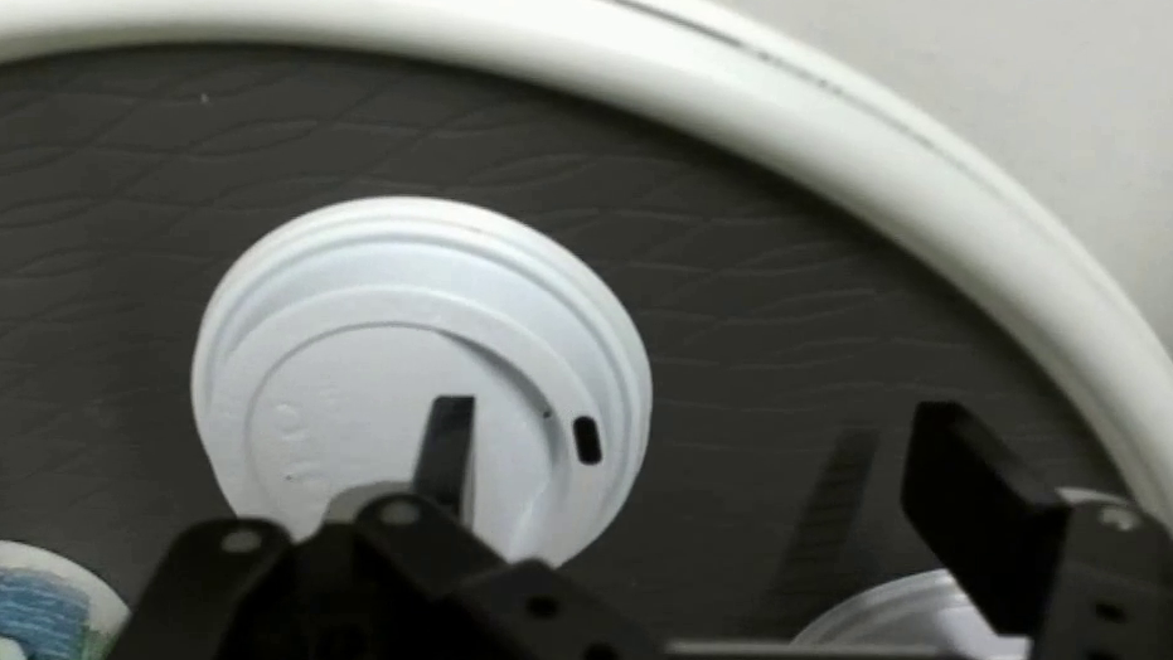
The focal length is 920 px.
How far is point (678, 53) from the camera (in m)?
0.147
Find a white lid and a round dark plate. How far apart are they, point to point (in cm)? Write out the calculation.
White lid: pixel (384, 305), depth ~ 15.8 cm
Round dark plate: pixel (20, 179), depth ~ 17.1 cm
Difference in the image plane ~ 7.3 cm
Depth difference = 17.1 - 15.8 = 1.3 cm
Straight-line distance = sqrt(difference in the image plane**2 + depth difference**2) = sqrt(7.3**2 + 1.3**2) = 7.4 cm
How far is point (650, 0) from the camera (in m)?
0.153
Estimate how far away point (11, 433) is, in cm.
20.3
